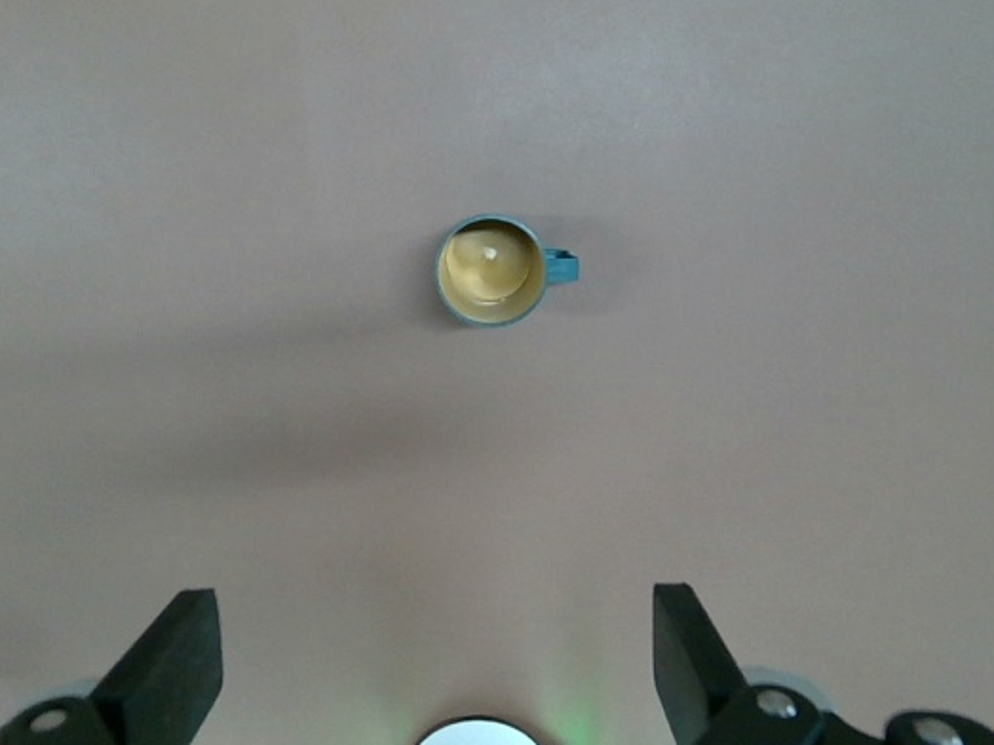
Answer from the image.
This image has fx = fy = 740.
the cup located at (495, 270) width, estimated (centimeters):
9.3
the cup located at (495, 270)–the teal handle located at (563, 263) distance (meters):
0.059
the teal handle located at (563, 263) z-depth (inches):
23.6
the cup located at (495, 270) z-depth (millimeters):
618
